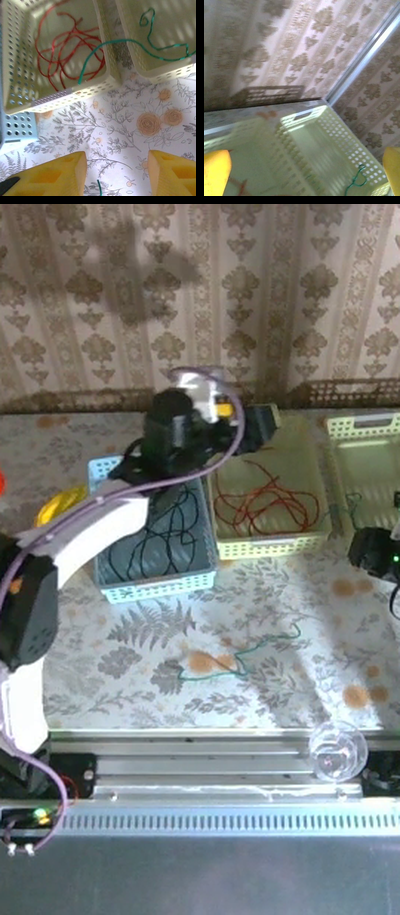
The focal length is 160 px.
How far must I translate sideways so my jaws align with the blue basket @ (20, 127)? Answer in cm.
Left: 18.3 centimeters
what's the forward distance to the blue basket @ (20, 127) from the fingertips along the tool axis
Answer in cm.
18.4 centimeters
